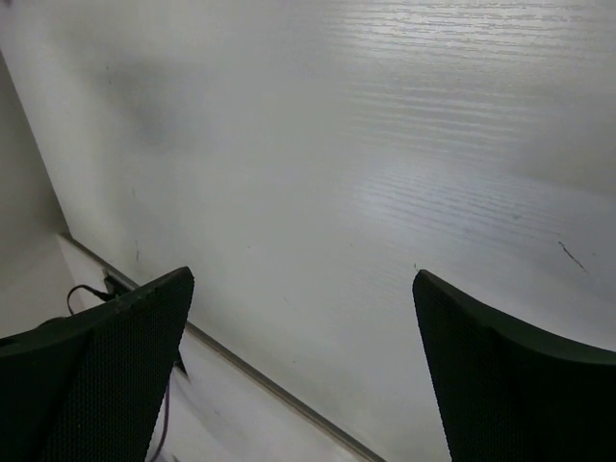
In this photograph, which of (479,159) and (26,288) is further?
(26,288)

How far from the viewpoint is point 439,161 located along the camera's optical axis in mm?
193

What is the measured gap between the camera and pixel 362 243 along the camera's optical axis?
0.813ft

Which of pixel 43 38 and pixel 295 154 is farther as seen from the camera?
pixel 43 38

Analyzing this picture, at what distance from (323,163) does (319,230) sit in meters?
0.051

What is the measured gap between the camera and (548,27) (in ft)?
0.473

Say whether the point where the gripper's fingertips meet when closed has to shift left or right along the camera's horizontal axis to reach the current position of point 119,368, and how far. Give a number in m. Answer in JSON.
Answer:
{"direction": "left", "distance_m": 0.044}

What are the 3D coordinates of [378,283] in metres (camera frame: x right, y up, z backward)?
(0.041, -0.037, -0.252)

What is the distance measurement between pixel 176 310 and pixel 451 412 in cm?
9.4

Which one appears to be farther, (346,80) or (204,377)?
(204,377)

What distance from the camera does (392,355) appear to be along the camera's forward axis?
27.1 centimetres

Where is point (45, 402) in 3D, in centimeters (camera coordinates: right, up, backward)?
(-5.1, -3.3, -7.0)

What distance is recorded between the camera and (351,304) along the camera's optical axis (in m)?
0.277

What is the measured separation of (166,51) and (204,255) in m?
0.193

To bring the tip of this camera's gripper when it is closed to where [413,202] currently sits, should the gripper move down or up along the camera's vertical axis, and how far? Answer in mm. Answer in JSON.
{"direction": "up", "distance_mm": 33}

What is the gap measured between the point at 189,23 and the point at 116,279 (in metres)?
0.467

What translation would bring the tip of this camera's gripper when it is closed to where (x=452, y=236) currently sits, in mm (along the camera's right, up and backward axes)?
(80, 15, -55)

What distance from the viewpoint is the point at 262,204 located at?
0.298 m

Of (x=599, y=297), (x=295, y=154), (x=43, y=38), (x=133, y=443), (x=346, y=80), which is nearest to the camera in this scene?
(x=133, y=443)

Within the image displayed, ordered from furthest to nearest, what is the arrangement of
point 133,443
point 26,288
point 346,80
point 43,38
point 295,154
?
1. point 26,288
2. point 43,38
3. point 295,154
4. point 346,80
5. point 133,443

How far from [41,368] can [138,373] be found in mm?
39

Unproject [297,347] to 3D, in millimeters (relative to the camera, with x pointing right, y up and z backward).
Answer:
(-17, -110, -347)

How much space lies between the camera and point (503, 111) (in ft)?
0.542

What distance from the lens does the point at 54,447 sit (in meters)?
0.074

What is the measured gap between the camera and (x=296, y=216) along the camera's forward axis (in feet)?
0.911

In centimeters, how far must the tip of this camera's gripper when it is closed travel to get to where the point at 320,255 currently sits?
13.0
